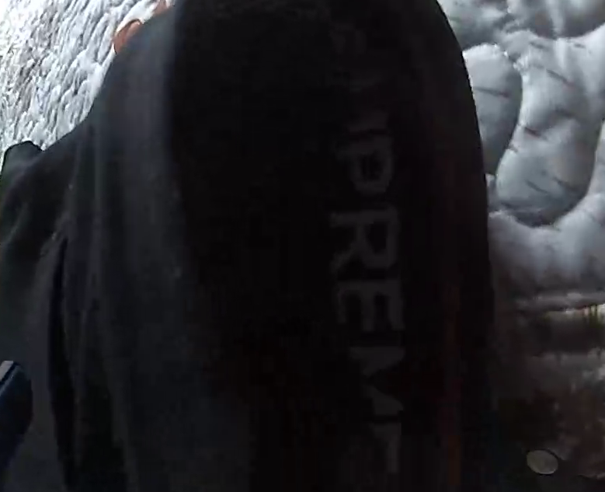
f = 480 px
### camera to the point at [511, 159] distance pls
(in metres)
0.085

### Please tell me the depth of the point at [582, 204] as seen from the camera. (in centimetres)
7.7

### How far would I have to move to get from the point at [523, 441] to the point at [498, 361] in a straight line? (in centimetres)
1.8

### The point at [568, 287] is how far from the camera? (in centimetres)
7.9

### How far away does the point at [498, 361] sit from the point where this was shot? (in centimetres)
8.8

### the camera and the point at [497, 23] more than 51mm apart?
Yes.

